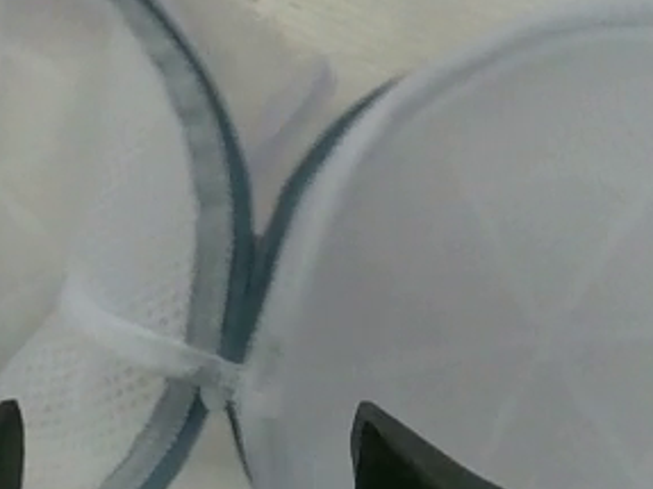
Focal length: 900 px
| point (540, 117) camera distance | 25.5 cm. |
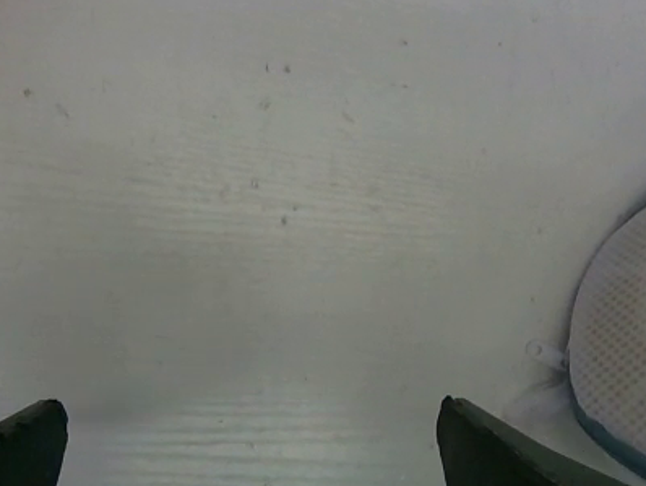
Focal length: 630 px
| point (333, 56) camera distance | 25.6 cm. |
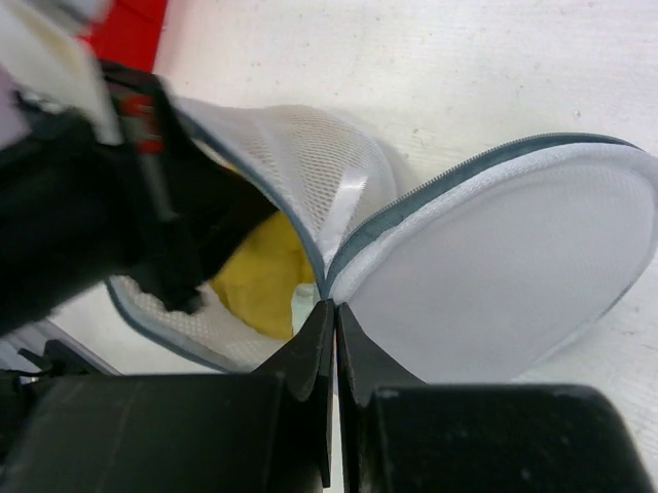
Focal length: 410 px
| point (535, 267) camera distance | 17.0 cm. |
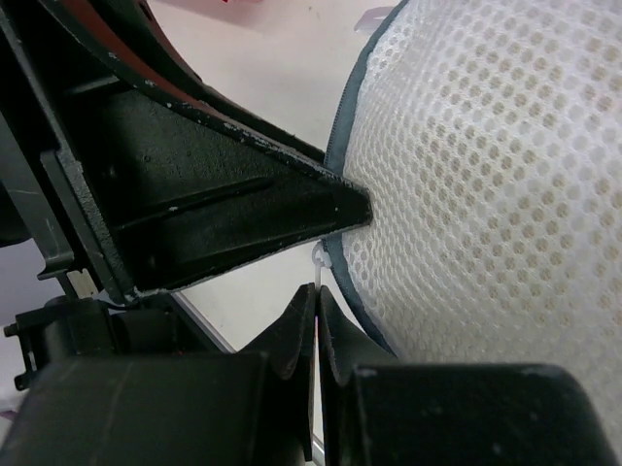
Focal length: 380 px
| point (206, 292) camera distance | 42.1 cm. |
